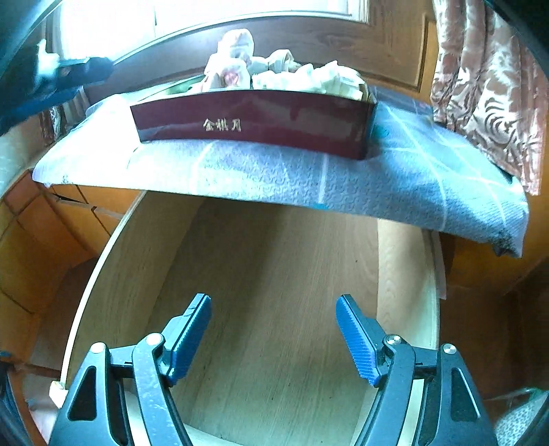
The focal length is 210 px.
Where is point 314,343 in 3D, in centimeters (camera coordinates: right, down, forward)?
(4.4, 11.7, 21.5)

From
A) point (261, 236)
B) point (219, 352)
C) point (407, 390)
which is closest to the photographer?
point (407, 390)

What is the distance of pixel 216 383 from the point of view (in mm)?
189

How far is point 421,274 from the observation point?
0.15 m

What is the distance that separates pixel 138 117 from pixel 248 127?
13.5 cm

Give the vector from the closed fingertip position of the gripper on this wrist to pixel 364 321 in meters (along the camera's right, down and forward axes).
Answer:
(0.037, -0.002, -0.050)

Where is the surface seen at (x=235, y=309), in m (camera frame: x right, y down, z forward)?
(-0.047, 0.082, 0.239)

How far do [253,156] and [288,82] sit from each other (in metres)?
0.09

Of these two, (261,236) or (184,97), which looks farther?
(261,236)

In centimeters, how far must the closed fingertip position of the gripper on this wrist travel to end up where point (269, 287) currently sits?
12.6

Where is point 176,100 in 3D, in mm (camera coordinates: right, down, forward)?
(-90, -128, 147)

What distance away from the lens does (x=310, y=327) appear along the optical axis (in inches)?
8.87

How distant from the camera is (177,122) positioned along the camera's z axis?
0.17 meters

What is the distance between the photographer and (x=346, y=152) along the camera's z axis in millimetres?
152

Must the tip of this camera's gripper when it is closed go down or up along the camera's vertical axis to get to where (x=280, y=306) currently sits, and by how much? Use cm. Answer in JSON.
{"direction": "down", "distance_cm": 4.1}

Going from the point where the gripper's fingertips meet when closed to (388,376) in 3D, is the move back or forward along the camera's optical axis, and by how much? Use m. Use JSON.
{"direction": "back", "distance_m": 0.080}

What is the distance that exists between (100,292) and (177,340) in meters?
0.16

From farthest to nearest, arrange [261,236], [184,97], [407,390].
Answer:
[261,236]
[184,97]
[407,390]

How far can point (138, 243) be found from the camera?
197 millimetres

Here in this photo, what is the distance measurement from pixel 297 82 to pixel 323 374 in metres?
0.30

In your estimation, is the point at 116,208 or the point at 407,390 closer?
the point at 407,390

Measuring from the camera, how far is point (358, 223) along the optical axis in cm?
29.8

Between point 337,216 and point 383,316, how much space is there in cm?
16.0

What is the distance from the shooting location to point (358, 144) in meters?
0.14

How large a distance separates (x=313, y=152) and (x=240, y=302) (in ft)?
0.60

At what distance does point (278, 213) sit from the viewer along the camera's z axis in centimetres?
31.2

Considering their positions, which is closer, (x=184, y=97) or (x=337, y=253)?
(x=184, y=97)
